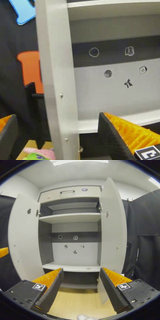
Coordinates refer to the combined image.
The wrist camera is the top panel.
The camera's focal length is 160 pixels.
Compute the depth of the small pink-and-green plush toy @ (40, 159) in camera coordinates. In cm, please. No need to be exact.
~53 centimeters
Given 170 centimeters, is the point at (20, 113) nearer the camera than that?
yes
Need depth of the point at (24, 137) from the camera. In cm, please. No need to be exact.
~96 centimeters
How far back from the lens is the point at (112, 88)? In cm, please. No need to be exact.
~66 centimeters
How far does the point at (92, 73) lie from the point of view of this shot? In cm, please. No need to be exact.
~64 centimeters
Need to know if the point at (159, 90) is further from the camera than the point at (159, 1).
yes
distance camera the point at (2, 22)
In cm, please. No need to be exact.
~78 centimeters
